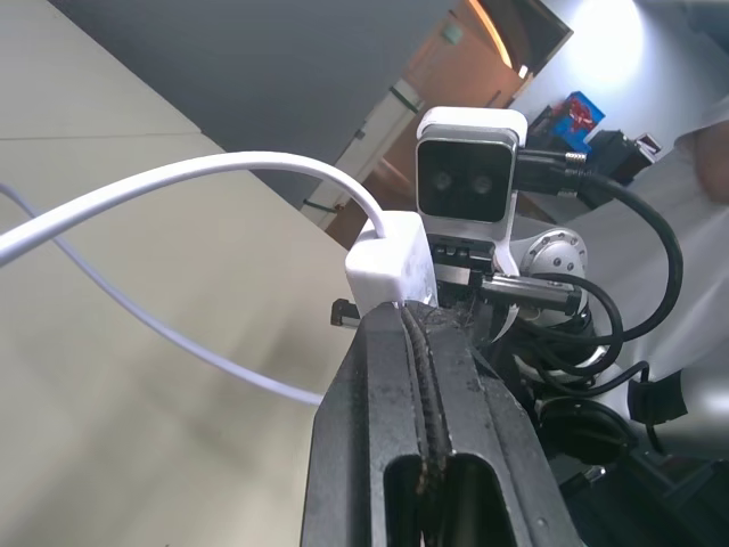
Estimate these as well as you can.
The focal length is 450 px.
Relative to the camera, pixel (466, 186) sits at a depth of 7.6 inches.
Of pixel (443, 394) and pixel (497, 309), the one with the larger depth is pixel (497, 309).
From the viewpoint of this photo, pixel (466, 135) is 7.4 inches away.
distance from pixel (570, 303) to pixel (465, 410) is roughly 5.4 inches
